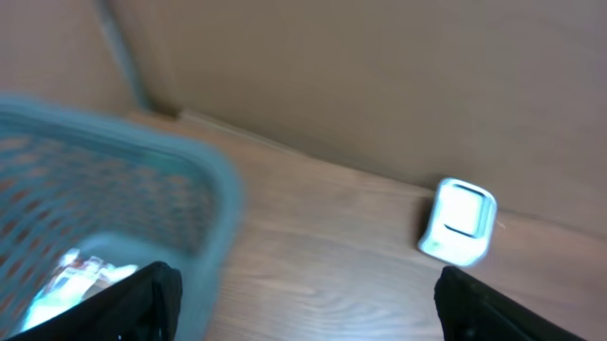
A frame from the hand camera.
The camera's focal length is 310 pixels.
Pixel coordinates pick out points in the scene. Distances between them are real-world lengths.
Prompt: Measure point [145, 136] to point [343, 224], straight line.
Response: 38.6 centimetres

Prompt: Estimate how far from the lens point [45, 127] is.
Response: 29.0 centimetres

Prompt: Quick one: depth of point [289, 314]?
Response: 47.5 centimetres

